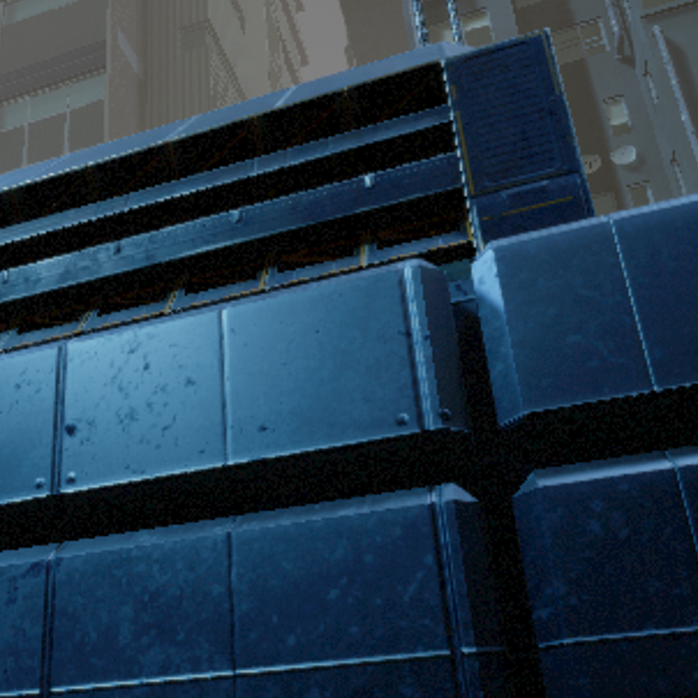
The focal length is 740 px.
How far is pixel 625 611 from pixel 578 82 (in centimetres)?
2315

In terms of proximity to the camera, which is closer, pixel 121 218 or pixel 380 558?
pixel 380 558

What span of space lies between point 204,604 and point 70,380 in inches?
46.5

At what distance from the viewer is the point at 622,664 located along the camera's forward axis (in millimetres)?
2140

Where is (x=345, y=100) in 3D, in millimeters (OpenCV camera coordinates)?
(-37, -1236, 4035)

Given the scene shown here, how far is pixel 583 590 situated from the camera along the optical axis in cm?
226

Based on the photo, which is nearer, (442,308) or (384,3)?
(442,308)

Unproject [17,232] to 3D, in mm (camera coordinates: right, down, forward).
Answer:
(-1906, -641, 4240)

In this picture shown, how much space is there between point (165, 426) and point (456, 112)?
2087mm

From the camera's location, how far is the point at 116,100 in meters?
30.2

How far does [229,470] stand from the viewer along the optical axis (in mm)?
2743

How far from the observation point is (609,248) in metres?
2.78

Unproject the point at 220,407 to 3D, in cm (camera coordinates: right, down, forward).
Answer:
(-51, 24, 286)

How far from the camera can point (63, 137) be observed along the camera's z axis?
2979 cm

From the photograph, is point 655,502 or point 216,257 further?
point 216,257

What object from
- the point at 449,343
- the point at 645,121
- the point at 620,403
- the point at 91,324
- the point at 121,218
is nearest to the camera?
the point at 620,403

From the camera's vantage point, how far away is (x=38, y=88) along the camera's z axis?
31194mm

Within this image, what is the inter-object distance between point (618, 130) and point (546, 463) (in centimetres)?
2158

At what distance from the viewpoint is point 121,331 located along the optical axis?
3155 millimetres

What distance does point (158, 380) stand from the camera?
2.98 m

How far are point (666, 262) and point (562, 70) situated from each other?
2264 centimetres

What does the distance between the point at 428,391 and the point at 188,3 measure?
122 feet

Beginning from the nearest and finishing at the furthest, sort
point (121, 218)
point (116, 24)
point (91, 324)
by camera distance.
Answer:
1. point (91, 324)
2. point (121, 218)
3. point (116, 24)
